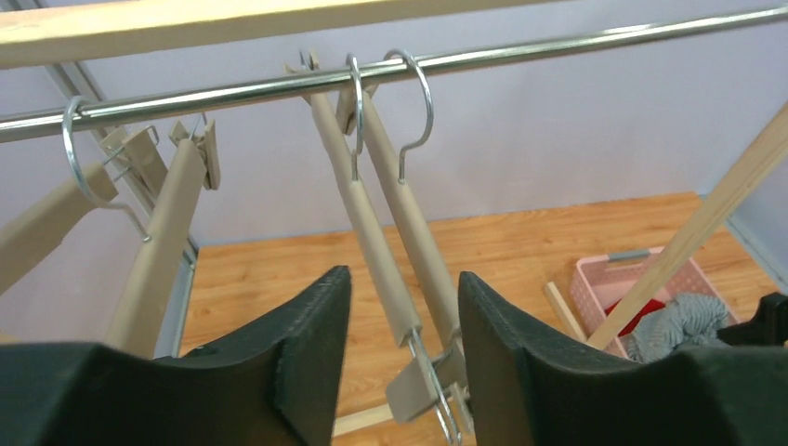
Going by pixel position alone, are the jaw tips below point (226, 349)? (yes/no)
no

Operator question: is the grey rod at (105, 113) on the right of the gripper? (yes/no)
no

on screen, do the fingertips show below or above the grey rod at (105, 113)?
below

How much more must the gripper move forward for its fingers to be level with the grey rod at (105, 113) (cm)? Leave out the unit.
5.9

